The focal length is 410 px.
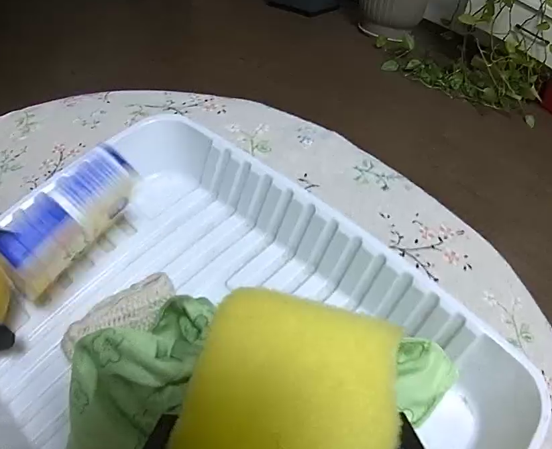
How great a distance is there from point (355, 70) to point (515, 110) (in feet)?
1.98

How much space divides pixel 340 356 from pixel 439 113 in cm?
127.7

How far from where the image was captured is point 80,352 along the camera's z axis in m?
0.13

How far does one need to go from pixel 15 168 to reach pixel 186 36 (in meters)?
1.43

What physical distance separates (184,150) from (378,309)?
0.15 metres

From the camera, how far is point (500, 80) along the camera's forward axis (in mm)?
1237

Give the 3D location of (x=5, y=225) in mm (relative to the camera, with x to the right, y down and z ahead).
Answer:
(-140, -7, 182)

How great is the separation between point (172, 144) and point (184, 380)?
0.17 m

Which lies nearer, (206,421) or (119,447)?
(206,421)

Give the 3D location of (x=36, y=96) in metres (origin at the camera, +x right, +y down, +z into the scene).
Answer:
(-0.833, -0.501, 1.245)

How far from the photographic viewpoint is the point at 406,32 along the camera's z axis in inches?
58.51

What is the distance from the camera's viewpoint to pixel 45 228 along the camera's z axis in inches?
6.65

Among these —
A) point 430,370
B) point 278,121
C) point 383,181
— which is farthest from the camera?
point 278,121

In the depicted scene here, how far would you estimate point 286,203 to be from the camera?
0.700 feet

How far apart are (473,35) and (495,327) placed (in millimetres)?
1528

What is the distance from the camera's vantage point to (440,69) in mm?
1362

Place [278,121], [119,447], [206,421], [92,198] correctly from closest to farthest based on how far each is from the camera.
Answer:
1. [206,421]
2. [119,447]
3. [92,198]
4. [278,121]

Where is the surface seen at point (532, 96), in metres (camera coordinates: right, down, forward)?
(0.904, -0.517, 1.240)

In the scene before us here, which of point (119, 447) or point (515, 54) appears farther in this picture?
point (515, 54)

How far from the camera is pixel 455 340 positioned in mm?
170

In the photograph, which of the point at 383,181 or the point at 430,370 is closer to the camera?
the point at 430,370

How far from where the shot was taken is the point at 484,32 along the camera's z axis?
1247mm

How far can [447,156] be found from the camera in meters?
1.06
